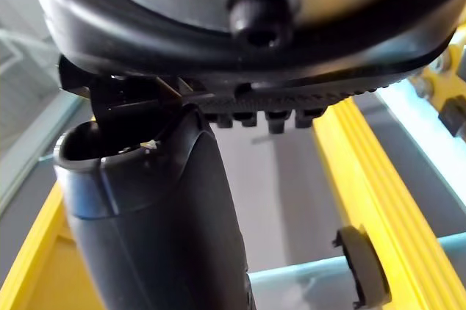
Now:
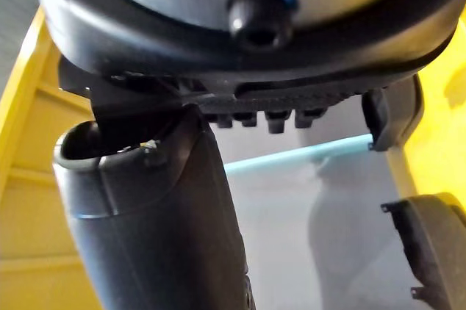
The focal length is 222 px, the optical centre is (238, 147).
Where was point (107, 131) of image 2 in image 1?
on the gripper
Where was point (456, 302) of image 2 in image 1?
out of view
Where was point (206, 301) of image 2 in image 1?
on the gripper
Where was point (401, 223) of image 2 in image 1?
on the gripper
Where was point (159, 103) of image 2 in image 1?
on the gripper
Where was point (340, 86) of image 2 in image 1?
on the gripper
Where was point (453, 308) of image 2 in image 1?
out of view
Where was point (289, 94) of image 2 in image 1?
on the gripper
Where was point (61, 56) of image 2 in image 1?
on the gripper
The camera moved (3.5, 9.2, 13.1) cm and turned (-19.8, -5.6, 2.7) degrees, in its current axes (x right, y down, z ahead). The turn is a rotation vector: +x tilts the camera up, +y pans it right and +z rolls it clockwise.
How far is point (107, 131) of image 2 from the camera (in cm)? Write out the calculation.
Same point in image 1: it moves with the camera, so can't triangulate
Depth: about 6.5 cm
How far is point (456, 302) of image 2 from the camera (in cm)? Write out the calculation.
Same point in image 1: out of view, so can't triangulate
Depth: about 7.7 cm
